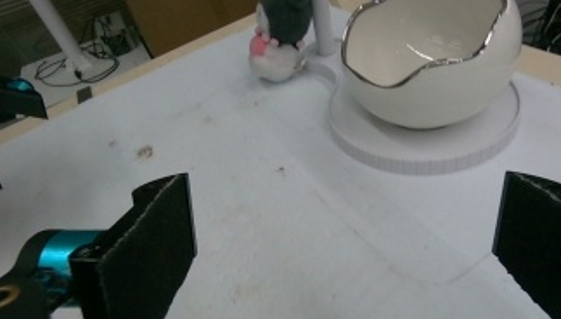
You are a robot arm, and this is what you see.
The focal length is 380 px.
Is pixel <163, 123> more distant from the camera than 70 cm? No
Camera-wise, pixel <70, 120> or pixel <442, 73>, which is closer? Pixel <442, 73>
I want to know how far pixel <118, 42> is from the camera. 207.8 cm
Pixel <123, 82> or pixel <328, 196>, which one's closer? Pixel <328, 196>
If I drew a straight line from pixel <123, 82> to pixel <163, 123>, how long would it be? 18.8 cm
